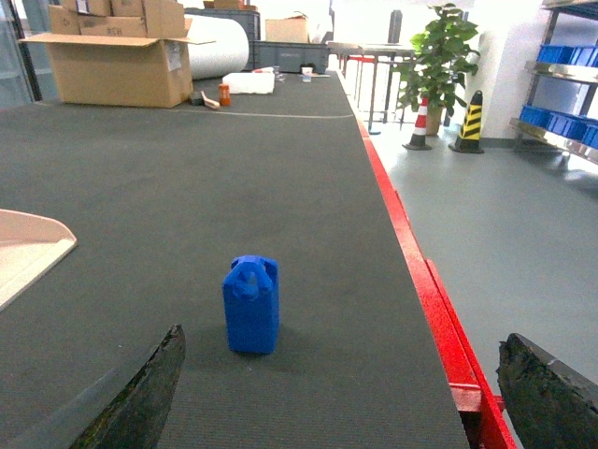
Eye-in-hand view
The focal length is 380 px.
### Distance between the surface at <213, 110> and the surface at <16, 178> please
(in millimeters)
792 mm

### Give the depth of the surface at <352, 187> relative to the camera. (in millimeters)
796 mm

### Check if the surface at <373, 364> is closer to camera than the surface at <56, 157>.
yes

